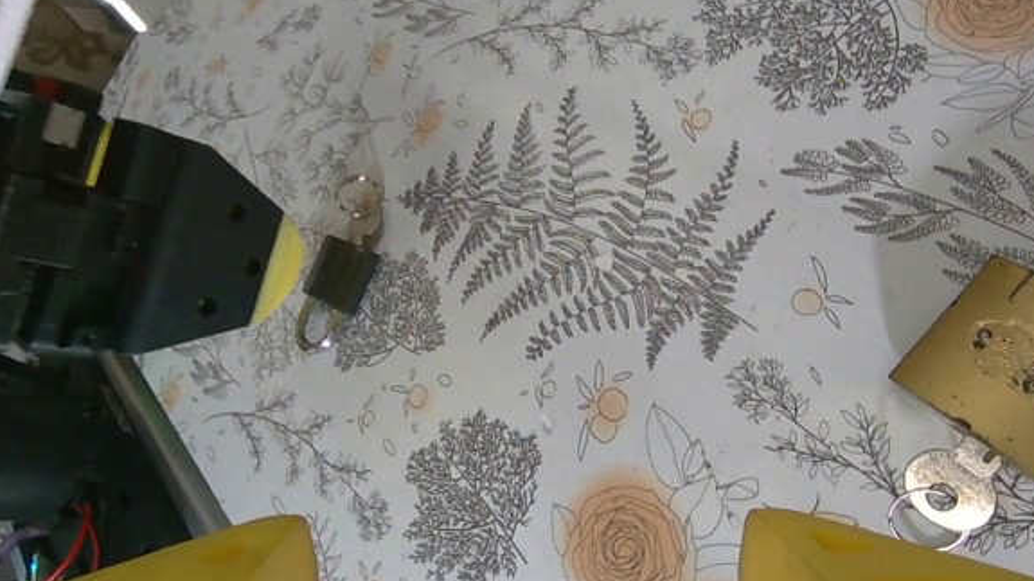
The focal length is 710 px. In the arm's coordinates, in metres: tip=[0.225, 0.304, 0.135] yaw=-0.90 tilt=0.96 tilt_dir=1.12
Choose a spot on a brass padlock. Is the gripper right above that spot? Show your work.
Brass padlock: pixel (1000, 362)
Spot straight below the gripper: (766, 554)
Error right in the image ≈ 0.063 m
Error up in the image ≈ 0.038 m
Image right, in the arm's axes = (cos(yaw), sin(yaw)) = (cos(-0.90), sin(-0.90)) = (0.622, -0.783)
Image up, in the arm's axes = (-sin(yaw), cos(yaw)) = (0.783, 0.622)
Move = error right * image right + error up * image up = 0.063 * (0.622, -0.783) + 0.038 * (0.783, 0.622) = (0.069, -0.026) m
New position = tip + move = (0.225, 0.304) + (0.069, -0.026) = (0.294, 0.278) m
Length of the move = sqrt(0.069^2 + (-0.026)^2) = 0.074 m
Lined up (within 0.02 m)? 0.074 >= 0.02, so no
